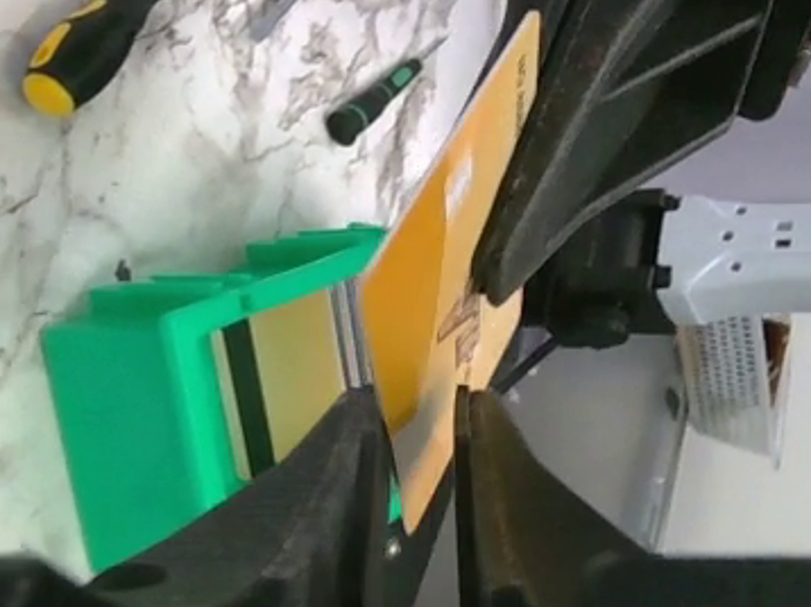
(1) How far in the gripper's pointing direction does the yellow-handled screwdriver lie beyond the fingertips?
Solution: 0.186m.
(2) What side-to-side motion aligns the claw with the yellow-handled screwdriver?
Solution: Left: 0.127m.
